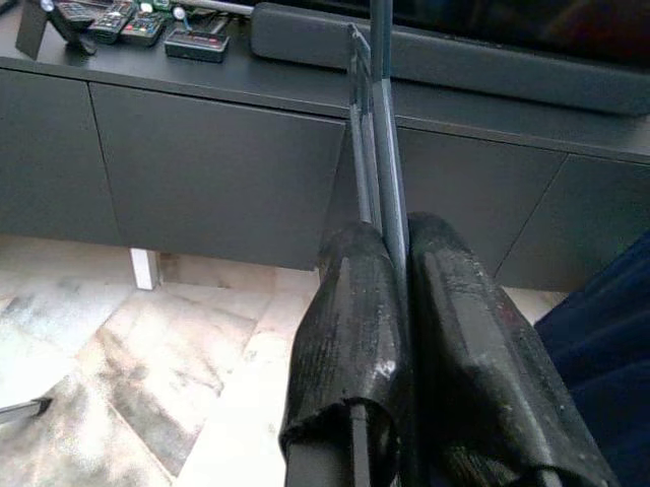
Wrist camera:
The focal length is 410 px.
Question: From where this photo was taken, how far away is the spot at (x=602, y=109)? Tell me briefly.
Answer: Around 81.0 centimeters.

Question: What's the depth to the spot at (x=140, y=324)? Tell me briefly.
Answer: Looks like 93.2 centimeters.

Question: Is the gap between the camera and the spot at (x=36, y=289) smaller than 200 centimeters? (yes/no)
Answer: Yes

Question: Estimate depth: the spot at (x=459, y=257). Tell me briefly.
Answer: Depth: 6.9 centimeters.

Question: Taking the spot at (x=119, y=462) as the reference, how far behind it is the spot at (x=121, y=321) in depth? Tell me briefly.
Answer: That's about 21.4 centimeters.

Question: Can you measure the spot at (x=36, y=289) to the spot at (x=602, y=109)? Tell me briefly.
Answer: approx 129.9 centimeters

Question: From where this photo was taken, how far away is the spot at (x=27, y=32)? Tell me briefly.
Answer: Approximately 59.1 centimeters.

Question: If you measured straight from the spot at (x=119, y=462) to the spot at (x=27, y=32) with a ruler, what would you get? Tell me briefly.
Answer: Roughly 70.5 centimeters in a straight line.

